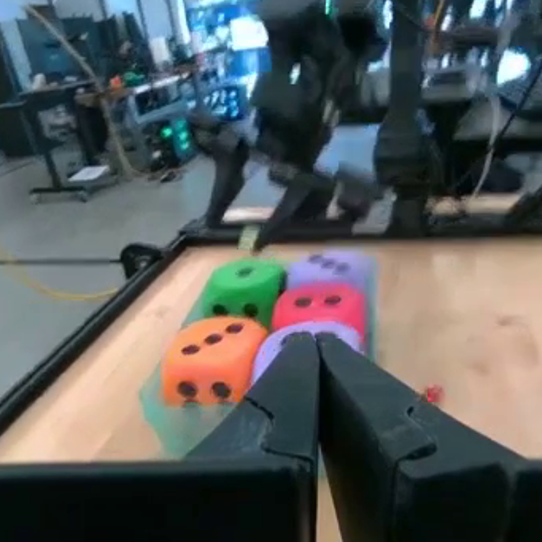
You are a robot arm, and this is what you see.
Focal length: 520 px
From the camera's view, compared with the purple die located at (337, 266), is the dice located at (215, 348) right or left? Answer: left
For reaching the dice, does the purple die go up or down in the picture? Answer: down
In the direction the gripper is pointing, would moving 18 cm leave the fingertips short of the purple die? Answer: yes
